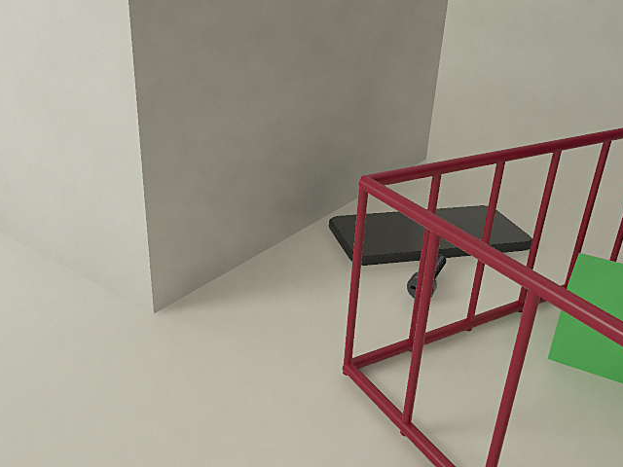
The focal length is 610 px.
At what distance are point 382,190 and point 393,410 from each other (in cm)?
11.5

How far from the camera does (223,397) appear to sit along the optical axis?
0.329m

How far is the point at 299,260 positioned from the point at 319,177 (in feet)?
0.274

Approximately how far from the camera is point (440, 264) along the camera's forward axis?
0.448m

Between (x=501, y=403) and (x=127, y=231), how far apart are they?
0.803 feet

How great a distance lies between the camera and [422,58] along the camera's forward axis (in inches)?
23.99

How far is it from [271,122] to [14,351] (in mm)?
224

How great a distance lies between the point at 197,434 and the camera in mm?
304

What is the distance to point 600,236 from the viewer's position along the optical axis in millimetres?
531

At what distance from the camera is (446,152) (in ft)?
2.353

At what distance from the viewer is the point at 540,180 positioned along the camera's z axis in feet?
2.126

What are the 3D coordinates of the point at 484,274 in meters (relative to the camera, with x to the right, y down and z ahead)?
(0.130, 0.031, 0.462)

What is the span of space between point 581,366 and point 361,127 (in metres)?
0.277

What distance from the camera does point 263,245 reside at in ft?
1.561

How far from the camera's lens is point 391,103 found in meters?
0.583

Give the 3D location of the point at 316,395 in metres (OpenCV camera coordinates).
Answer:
(0.003, 0.088, 0.334)

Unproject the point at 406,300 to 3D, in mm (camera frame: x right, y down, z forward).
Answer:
(66, 46, 425)
